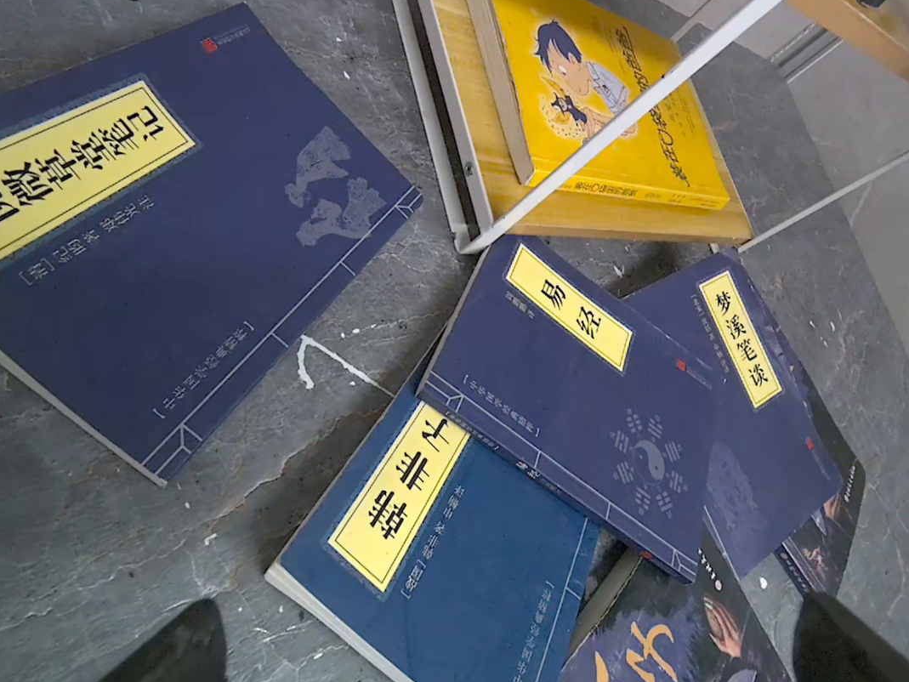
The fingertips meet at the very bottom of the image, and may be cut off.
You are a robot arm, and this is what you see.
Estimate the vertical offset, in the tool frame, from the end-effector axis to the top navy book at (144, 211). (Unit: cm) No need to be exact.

up by 2 cm

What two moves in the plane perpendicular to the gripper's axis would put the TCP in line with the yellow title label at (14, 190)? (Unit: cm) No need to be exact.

left by 17 cm, then up by 3 cm

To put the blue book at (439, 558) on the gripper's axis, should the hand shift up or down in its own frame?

down

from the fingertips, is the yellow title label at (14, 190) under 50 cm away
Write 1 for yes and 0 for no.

1

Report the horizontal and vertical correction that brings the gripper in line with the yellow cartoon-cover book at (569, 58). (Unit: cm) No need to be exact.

right by 4 cm, then up by 6 cm

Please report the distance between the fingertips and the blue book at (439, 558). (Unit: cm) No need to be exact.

16 cm

